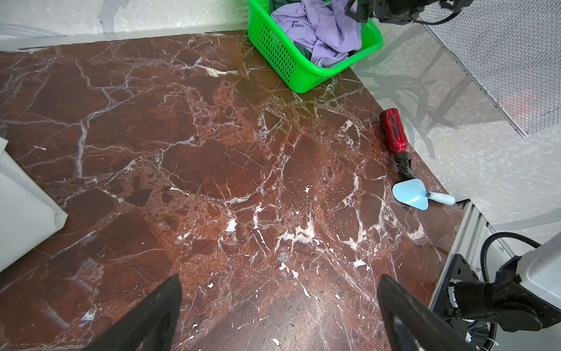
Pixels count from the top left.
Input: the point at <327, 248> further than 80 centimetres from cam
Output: nope
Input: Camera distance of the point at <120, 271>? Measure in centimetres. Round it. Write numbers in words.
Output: twenty-three centimetres
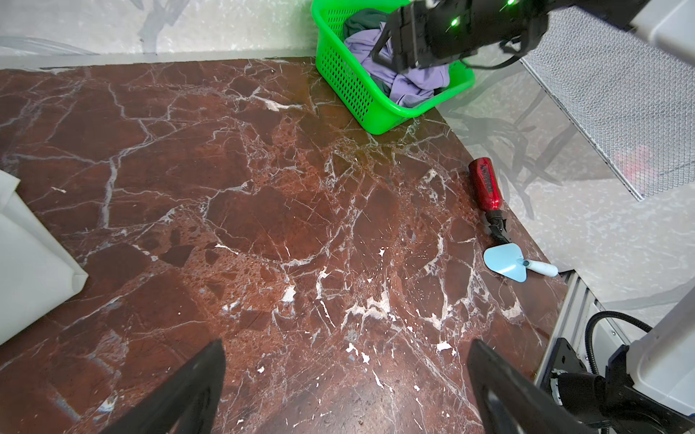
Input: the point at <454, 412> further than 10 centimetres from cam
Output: yep
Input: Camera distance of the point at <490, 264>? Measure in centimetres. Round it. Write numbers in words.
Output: forty-eight centimetres
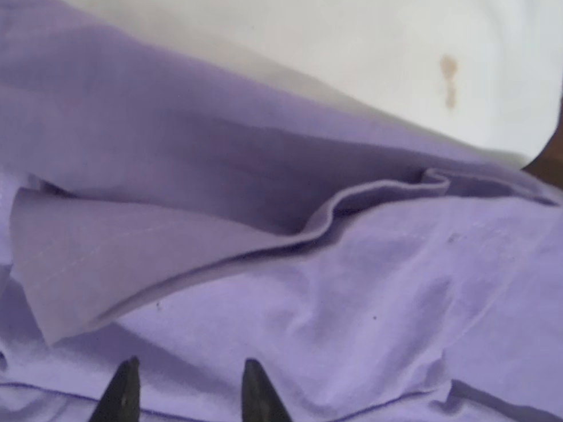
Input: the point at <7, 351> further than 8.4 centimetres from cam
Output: yep
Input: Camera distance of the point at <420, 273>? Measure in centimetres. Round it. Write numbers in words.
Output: fifteen centimetres
